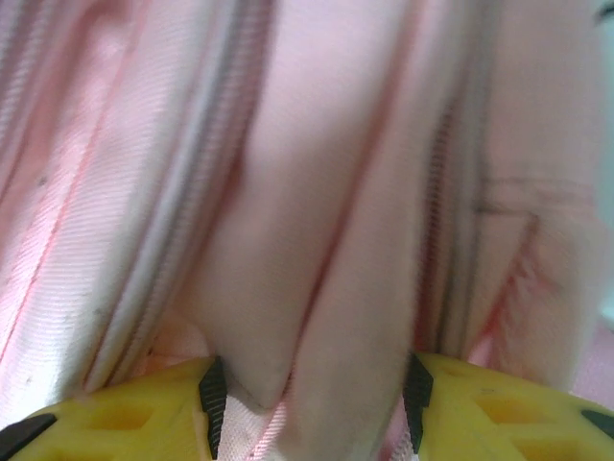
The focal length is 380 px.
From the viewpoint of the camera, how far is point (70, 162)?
8.4 centimetres

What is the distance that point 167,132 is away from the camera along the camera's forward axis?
0.234 feet

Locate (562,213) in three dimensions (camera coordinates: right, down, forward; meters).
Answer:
(0.056, -0.005, 0.082)

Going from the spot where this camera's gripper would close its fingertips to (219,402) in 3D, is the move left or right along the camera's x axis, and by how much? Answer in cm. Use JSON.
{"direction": "left", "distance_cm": 2.3}

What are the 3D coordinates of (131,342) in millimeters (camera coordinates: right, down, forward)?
(-39, 24, 84)

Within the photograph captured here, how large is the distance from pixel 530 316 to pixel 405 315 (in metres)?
0.03

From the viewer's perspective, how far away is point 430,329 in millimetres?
91

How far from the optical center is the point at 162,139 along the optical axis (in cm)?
7.1

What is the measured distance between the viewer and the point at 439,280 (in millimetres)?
89

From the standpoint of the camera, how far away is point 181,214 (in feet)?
0.26

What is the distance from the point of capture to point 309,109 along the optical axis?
7.6 cm

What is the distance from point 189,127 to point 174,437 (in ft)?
0.18

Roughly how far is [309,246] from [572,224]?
0.06 m

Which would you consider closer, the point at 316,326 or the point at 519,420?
the point at 519,420

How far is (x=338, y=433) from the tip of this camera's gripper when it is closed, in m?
0.01

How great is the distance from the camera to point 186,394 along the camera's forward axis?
7.1 cm

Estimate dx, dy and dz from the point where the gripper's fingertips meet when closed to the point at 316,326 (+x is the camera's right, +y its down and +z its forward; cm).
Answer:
(0.0, -1.3, -0.5)

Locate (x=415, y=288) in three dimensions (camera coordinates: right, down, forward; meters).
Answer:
(0.025, 0.012, 0.086)

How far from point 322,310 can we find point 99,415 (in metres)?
0.05

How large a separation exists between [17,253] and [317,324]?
0.07 meters

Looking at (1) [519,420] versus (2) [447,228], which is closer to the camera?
(1) [519,420]

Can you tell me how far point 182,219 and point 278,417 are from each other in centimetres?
5.4

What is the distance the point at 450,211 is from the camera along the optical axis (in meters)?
0.09
